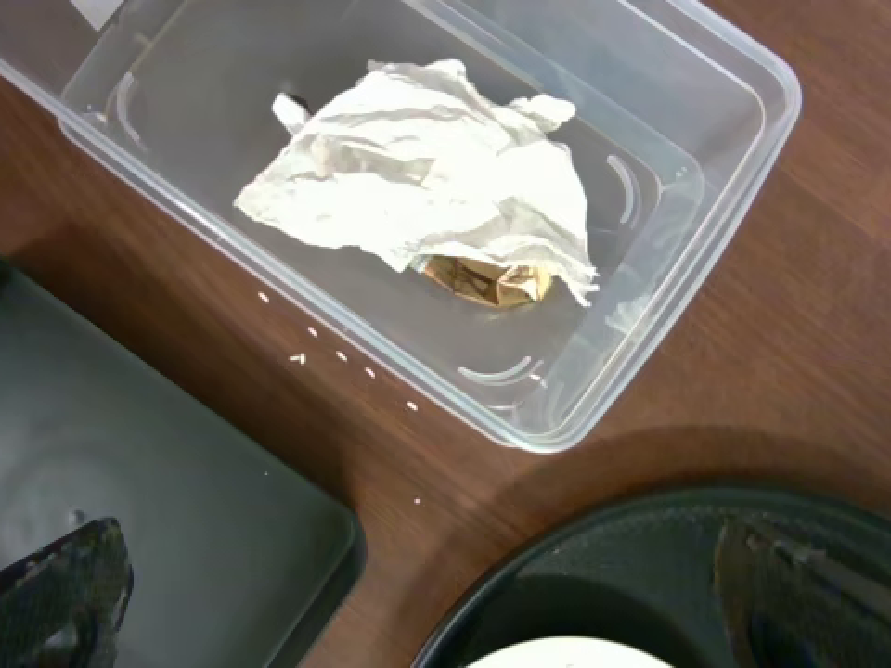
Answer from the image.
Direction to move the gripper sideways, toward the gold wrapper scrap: right.
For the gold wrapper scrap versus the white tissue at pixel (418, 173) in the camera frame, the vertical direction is down.
